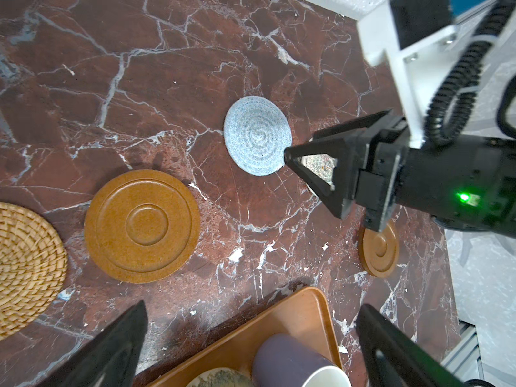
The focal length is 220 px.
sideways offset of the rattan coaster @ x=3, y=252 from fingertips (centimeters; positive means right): -20
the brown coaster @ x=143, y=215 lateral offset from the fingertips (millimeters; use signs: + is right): -111
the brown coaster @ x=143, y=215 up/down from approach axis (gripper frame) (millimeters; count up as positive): -35
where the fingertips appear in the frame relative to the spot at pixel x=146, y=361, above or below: above
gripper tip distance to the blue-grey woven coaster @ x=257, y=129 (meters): 0.25
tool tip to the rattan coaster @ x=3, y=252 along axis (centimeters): 8
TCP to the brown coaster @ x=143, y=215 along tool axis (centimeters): 14
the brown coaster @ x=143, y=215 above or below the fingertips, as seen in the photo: above
